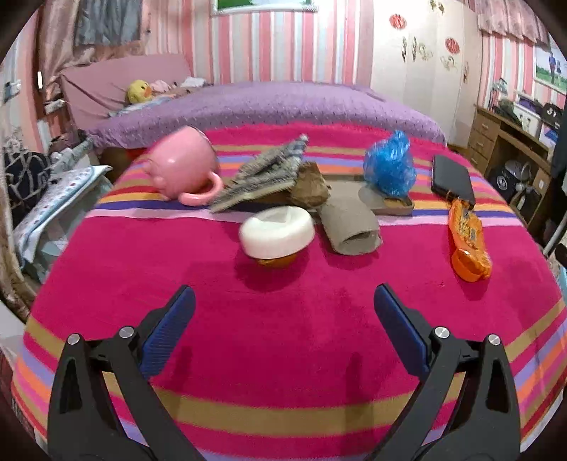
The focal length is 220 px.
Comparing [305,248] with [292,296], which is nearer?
[292,296]

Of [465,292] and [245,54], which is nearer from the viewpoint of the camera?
[465,292]

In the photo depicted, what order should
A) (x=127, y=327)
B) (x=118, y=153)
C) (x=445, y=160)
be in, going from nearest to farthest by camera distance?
(x=127, y=327) → (x=445, y=160) → (x=118, y=153)

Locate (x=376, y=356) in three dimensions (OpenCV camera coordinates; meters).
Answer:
(0.061, 0.085, 0.114)

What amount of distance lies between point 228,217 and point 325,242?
99mm

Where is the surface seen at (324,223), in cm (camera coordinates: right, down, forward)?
(3.6, -0.2, 19.2)

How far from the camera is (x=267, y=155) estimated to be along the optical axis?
0.765 ft

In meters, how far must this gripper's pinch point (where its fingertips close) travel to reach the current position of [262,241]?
0.041

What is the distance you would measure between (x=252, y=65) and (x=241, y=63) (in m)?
0.149

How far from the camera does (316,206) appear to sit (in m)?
0.211

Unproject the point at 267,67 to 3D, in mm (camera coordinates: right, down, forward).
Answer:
(-199, -1999, 2249)

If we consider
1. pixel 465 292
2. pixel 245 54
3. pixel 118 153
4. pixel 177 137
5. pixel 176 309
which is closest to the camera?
pixel 176 309

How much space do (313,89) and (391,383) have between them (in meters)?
1.552

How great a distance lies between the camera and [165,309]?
0.081m

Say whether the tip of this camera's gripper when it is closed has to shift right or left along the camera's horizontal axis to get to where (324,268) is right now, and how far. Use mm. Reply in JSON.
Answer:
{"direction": "right", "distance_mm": 33}

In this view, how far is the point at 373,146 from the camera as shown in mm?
235

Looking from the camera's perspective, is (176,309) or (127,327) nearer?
(127,327)

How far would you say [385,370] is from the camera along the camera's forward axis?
0.347ft

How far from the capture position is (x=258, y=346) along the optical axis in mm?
123

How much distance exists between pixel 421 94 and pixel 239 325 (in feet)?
8.947

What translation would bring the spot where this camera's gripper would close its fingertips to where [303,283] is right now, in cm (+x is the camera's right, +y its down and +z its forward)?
(1.5, 0.9, 3.1)

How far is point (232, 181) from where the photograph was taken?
228mm

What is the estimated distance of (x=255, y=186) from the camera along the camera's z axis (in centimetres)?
19.3

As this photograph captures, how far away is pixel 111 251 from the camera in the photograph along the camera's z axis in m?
0.174

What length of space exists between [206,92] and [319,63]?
161.2 centimetres

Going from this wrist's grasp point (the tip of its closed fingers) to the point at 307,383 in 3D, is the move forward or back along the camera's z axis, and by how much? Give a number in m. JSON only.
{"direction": "back", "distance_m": 0.027}
